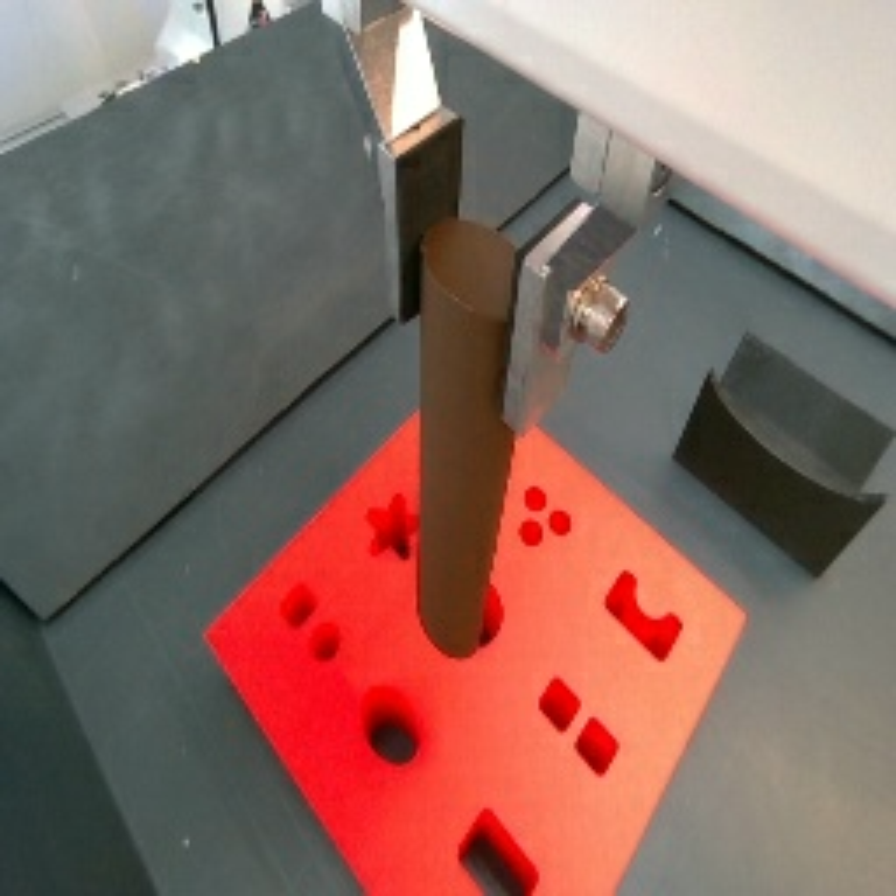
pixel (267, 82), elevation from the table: 13.9 centimetres
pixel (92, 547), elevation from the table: 1.8 centimetres
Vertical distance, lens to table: 35.1 centimetres
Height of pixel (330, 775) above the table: 4.9 centimetres
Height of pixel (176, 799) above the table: 0.0 centimetres
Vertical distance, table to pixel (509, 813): 4.9 centimetres
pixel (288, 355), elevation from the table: 2.8 centimetres
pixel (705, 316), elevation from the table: 0.0 centimetres
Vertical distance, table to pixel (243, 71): 14.8 centimetres
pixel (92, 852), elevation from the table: 3.8 centimetres
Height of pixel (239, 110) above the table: 13.4 centimetres
